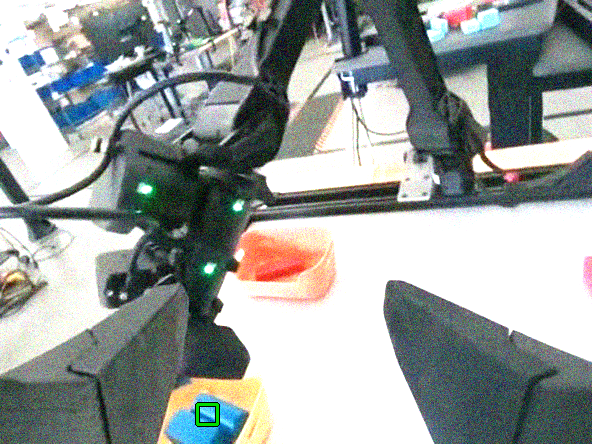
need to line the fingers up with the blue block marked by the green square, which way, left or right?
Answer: left
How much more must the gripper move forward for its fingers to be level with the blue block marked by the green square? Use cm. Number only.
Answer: 22.6
